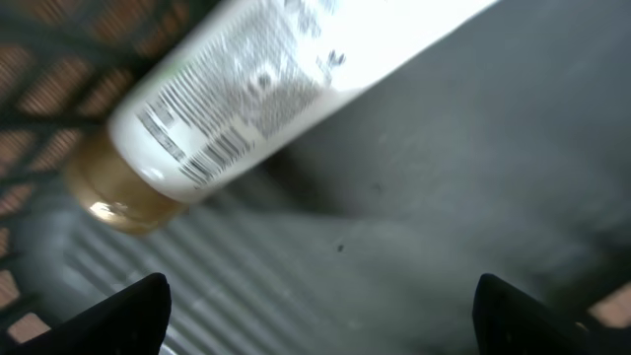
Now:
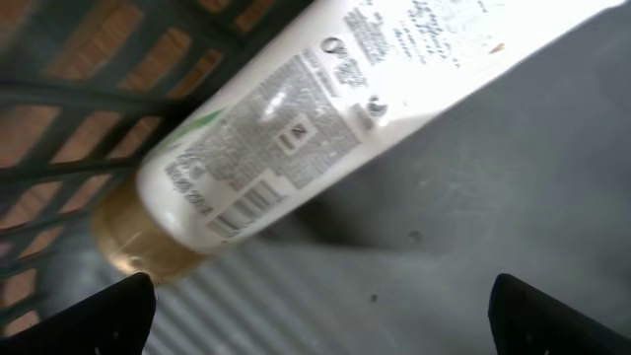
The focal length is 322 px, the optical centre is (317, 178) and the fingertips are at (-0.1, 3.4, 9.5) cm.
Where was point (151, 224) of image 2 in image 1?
[127, 170]
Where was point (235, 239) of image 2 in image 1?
[208, 185]
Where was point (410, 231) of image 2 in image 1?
[372, 183]
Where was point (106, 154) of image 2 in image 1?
[74, 107]
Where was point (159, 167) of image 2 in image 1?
[132, 113]
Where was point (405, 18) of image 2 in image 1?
out of view
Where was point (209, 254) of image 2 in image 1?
[182, 203]
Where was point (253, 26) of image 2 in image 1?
out of view
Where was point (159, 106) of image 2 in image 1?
[126, 59]
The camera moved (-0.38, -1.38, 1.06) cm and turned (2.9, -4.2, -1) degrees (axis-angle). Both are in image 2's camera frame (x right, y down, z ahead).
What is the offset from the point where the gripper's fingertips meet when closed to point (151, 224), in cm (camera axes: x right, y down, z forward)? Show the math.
Match in image 1: (127, 170)
Lens distortion: small
With the camera's turn undone = (127, 170) rotated by (-2.9, 4.2, 1) degrees = (158, 183)
Parallax in y = 183 - 224 = -41 px
Pixels from centre = 183 - 178 = 5 px
Depth = (focal length * move down - pixels from centre * move ahead) / parallax = (322 * (-1.38) - 5 * 1.06) / (-41) = (-444.36 - 5.3) / (-41) = -449.66 / (-41) = 11.0 cm
Right of the camera = (x - centre x) * depth / focal length = (151 - 317) * 11.0 / 322 = -5.7 cm
Down from the camera = (y - centre y) * depth / focal length = (224 - 178) * 11.0 / 322 = 1.6 cm
From the fingertips = (right, down, depth) - fingertips = (-5.7, 1.6, 11.0) - (-0.1, 3.4, 9.5) = (-5.6, -1.8, 1.5) cm
Between the fingers? no
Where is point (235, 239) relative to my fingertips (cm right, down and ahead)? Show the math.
Match in image 1: (208, 185)
Lens distortion: small
With the camera's turn undone = (208, 185) rotated by (-2.9, 4.2, 1) degrees = (233, 199)
Parallax in y = 199 - 239 = -40 px
Pixels from centre = 199 - 178 = 21 px
Depth = (focal length * move down - pixels from centre * move ahead) / parallax = (322 * (-1.38) - 21 * 1.06) / (-40) = (-444.36 - 22.26) / (-40) = -466.62 / (-40) = 11.7 cm
Right of the camera = (x - centre x) * depth / focal length = (235 - 317) * 11.7 / 322 = -3.0 cm
Down from the camera = (y - centre y) * depth / focal length = (239 - 178) * 11.7 / 322 = 2.2 cm
From the fingertips = (right, down, depth) - fingertips = (-3.0, 2.2, 11.7) - (-0.1, 3.4, 9.5) = (-2.9, -1.2, 2.2) cm
Between the fingers? no
